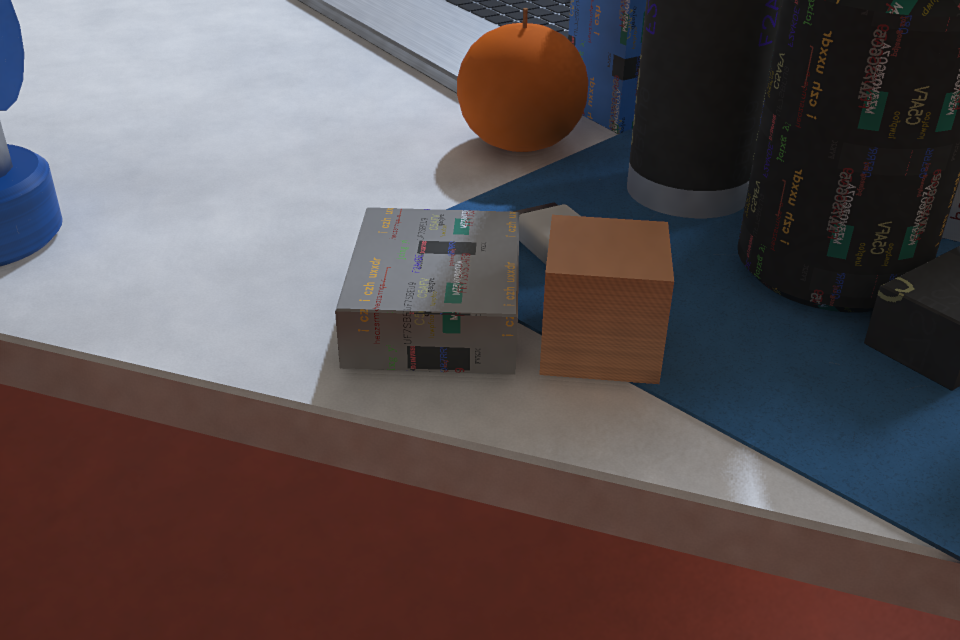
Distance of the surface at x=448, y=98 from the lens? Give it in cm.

Seen from the camera, the surface at x=448, y=98 lies at a depth of 62.4 cm.

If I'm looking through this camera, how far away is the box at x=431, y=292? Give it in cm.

The camera sees the box at x=431, y=292 at a depth of 36.9 cm.

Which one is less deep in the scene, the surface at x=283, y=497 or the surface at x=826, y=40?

Checking the surface at x=283, y=497 against the surface at x=826, y=40, the one with less depth is the surface at x=826, y=40.

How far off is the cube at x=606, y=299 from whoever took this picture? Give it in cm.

In camera coordinates, the cube at x=606, y=299 has a depth of 35.1 cm.

